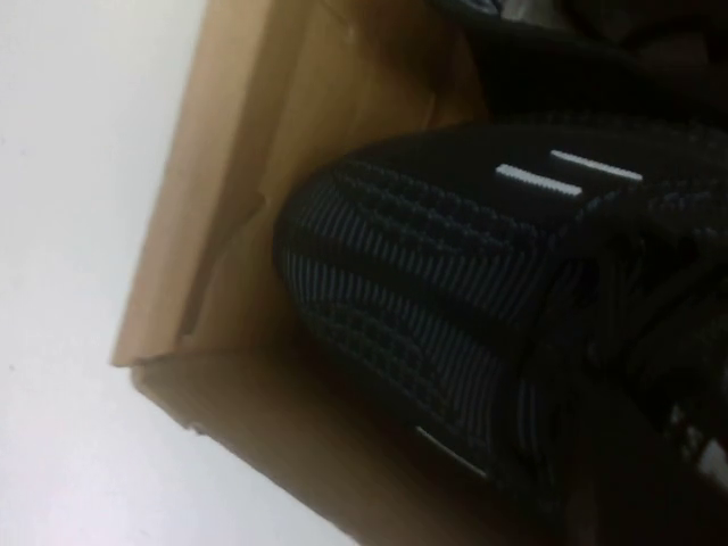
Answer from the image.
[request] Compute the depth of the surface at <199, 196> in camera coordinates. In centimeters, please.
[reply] Depth: 20.4 centimeters.
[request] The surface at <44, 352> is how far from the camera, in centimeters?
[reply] Estimated at 43.7 centimeters.
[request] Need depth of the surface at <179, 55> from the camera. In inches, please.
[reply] Close to 14.9 inches.
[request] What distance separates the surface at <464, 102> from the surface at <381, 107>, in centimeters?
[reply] Just about 4.1 centimeters.
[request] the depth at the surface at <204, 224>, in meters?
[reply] Maybe 0.206 meters.
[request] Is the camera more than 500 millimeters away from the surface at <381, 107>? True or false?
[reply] false
